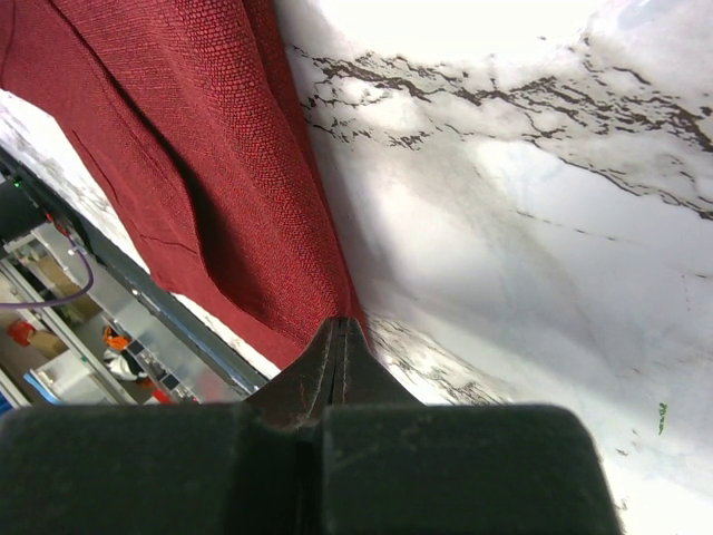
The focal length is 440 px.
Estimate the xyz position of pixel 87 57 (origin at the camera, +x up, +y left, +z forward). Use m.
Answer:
(0.093, 0.119, 0.188)

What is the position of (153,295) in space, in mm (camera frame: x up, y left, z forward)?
(-29, 228, 480)

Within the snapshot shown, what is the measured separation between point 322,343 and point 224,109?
0.071 m

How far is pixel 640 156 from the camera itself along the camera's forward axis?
0.076 m

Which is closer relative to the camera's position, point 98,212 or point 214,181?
point 214,181

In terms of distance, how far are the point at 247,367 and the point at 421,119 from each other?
13.96 inches

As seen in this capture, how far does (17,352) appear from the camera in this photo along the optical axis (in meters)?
2.211

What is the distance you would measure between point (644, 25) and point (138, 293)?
552 millimetres

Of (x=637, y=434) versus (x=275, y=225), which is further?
(x=275, y=225)

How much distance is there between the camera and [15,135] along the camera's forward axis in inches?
16.89

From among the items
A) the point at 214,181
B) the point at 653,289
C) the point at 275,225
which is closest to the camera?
the point at 653,289

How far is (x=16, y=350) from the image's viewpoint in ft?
7.287

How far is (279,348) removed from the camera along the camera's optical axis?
0.266 metres

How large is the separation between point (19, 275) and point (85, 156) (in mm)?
2544

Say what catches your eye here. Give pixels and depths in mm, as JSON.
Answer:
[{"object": "cloth", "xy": [191, 146], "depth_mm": 175}]

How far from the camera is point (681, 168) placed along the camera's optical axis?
0.073 metres

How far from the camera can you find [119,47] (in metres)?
0.165

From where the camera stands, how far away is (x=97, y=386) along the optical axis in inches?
81.76
